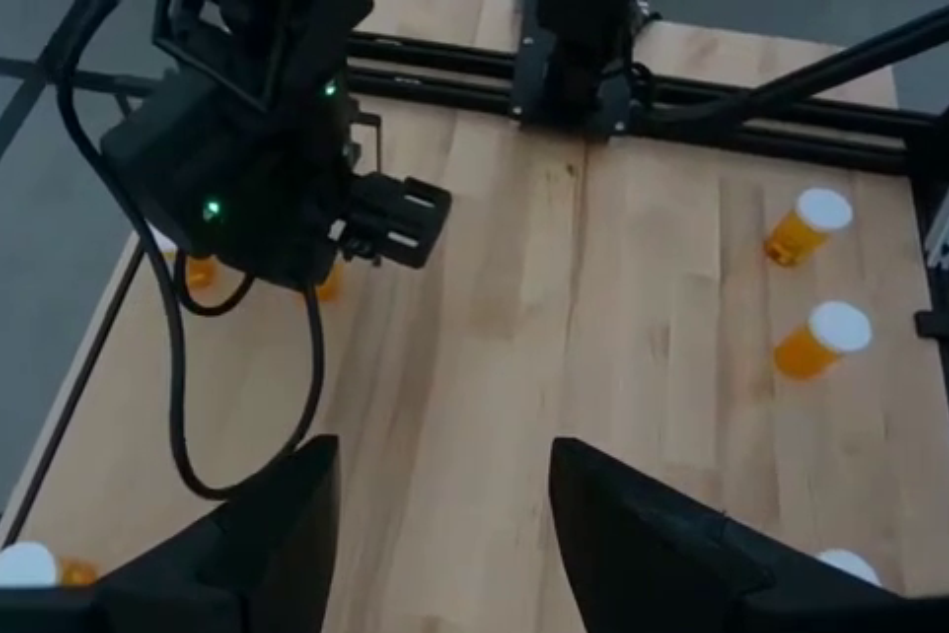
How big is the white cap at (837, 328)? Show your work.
Actual span ≈ 4.8 cm
Edges: (809, 328), (871, 328)
Span in the image = 871 − 809 = 62 px
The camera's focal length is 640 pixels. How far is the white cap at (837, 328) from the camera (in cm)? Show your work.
Depth = focal length × actual span ÷ span in the image = 640 × 4.8 ÷ 62 = 49.5 cm
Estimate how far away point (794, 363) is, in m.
0.552
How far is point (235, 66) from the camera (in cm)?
27.9
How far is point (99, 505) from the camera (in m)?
0.467
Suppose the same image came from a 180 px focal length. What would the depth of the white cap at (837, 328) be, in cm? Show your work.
Depth = focal length × actual span ÷ span in the image = 180 × 4.8 ÷ 62 = 13.9 cm
